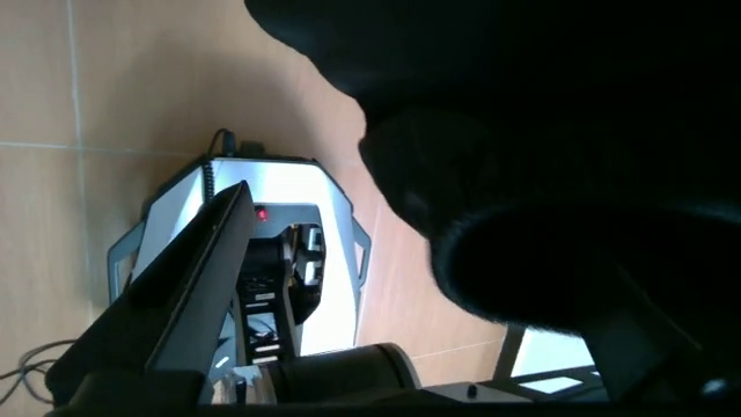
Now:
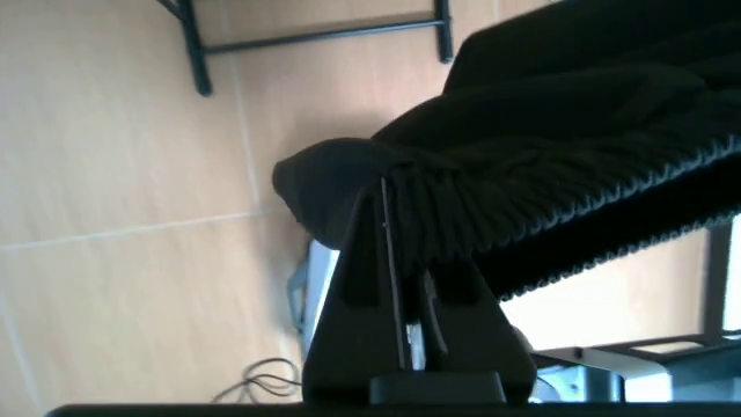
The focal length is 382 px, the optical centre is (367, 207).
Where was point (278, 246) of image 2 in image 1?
[104, 198]
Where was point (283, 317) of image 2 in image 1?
[94, 290]
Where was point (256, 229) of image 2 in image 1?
[72, 171]
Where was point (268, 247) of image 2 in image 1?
[87, 197]
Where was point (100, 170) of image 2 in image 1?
out of view
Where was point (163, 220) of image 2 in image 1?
out of view
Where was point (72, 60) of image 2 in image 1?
out of view
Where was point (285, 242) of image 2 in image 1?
[115, 195]
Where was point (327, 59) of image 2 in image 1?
out of view
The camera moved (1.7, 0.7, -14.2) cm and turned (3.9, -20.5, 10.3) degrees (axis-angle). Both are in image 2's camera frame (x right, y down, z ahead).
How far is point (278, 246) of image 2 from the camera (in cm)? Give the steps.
In image 1: (104, 198)
Lens distortion: small
Corrected for the turn = (104, 198) rotated by (-3.9, 20.5, -10.3) degrees = (275, 253)
Shift in y = 253 - 246 = 7 px, too small to triangulate
Depth ≈ 124.3 cm
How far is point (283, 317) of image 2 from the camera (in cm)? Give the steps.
In image 1: (94, 290)
Lens distortion: small
Corrected for the turn = (94, 290) rotated by (-3.9, 20.5, -10.3) degrees = (278, 333)
Shift in y = 333 - 317 = 16 px
Pixels from centre = 333 - 207 = 126 px
Depth = (focal length * move down - pixels from centre * move ahead) / shift = (382 * 0.7 - 126 * (-14.2)) / 16 = (267.4 - (-1789.2)) / 16 = 2056.6 / 16 = 128.5 cm
